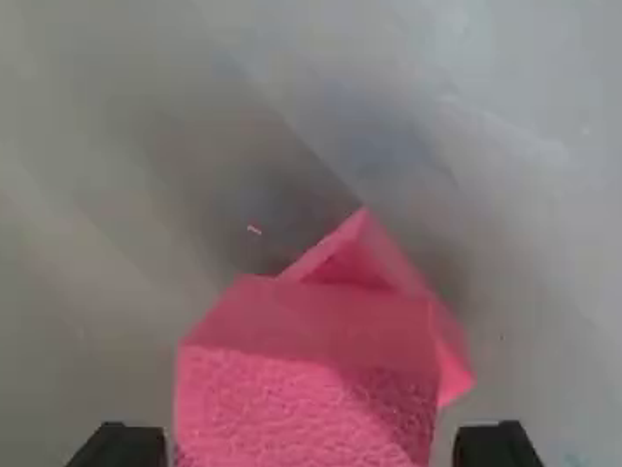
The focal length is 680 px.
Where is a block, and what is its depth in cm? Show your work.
Location: (307, 382)
Edges: (175, 421), (430, 452)
Apparent size = √((430 − 175)² + (452 − 421)²) = 257 px
True size ≈ 5.7 cm
Depth = focal length × true size ÷ apparent size = 680 × 5.7 ÷ 257 = 15.1 cm
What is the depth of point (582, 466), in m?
0.28
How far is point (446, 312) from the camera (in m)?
0.26
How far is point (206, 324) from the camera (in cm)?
16.2
